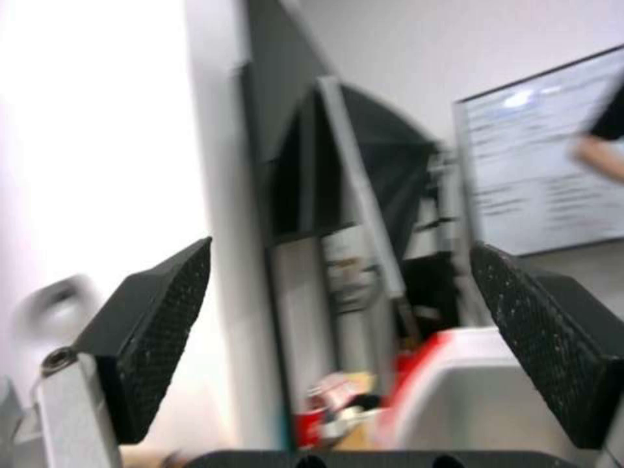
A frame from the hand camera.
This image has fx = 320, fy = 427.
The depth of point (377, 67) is 2.54 metres.
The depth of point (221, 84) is 0.96 metres.
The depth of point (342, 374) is 1.36 metres.
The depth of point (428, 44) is 2.36 metres.
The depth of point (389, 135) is 1.21 metres.
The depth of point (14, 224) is 0.97 metres.
